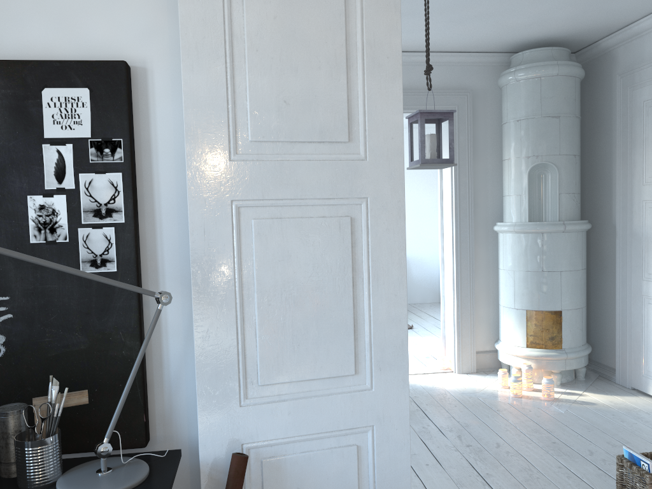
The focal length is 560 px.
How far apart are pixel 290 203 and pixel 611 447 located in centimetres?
283

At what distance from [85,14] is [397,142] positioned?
3.33ft

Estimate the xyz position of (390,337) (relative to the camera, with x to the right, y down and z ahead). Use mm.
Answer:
(204, 262, 1784)

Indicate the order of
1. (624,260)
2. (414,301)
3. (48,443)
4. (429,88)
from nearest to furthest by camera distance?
1. (48,443)
2. (429,88)
3. (624,260)
4. (414,301)

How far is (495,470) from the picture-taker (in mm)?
3129

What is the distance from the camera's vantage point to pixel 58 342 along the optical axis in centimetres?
168

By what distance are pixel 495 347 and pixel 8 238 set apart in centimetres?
416

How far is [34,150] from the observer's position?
5.38ft

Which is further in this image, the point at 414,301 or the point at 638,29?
the point at 414,301

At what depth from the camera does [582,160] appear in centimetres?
509

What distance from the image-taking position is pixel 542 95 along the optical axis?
4.49 metres

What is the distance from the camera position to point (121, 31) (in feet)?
5.59

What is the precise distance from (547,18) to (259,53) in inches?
127

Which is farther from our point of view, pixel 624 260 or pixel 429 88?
pixel 624 260

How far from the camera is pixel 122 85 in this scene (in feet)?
5.45

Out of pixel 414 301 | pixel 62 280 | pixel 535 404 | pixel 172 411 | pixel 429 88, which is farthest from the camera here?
pixel 414 301

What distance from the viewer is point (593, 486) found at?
2918 millimetres

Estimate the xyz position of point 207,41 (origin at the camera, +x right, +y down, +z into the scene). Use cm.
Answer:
(-33, -60, 158)

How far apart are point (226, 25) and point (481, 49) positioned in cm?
372

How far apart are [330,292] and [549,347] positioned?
11.2ft

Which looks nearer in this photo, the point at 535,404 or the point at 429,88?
the point at 429,88

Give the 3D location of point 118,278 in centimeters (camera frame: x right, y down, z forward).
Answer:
(-62, 7, 169)

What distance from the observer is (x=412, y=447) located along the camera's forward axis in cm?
348
